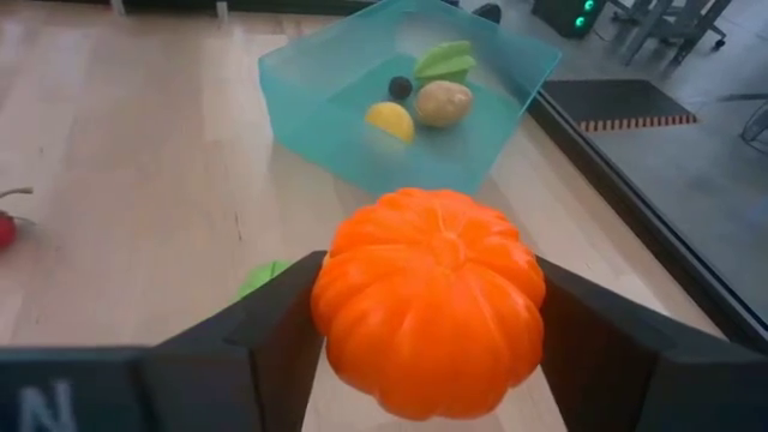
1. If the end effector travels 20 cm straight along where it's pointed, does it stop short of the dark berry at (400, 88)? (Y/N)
Y
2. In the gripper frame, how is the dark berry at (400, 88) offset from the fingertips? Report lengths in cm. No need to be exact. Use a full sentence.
The hand-frame displacement from the fingertips to the dark berry at (400, 88) is 1 cm right, 3 cm up and 31 cm forward.
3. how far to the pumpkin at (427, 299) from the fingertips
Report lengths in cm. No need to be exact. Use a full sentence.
The distance separating the pumpkin at (427, 299) from the fingertips is 3 cm.
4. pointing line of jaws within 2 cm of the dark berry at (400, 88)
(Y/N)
N
